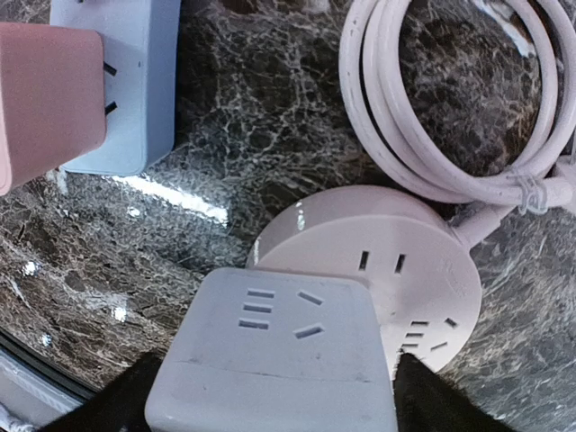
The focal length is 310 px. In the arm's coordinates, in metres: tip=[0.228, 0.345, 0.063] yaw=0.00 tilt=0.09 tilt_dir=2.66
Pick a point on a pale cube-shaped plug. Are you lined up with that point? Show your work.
Pale cube-shaped plug: at (271, 352)
Going straight down, the gripper lands at: (289, 286)
Offset right in the picture ≈ 0.000 m
Offset up in the picture ≈ 0.029 m (measured parallel to the ground, though from here the point appears below the landing spot)
Picture right, in the arm's axes = (cos(yaw), sin(yaw)) = (cos(0.00), sin(0.00)) = (1.000, 0.000)
Picture up, in the arm's axes = (-sin(yaw), cos(yaw)) = (0.000, 1.000)
Move = offset right · picture right + offset up · picture up = 0.000 · (1.000, 0.000) + 0.029 · (0.000, 1.000) = (0.000, 0.029) m
New position = tip + move = (0.228, 0.345) + (0.000, 0.029) = (0.228, 0.374) m
Distance to move = √(0.000² + 0.029²) = 0.029 m
Lined up (within 0.02 m)? 0.029 ≥ 0.02, so no
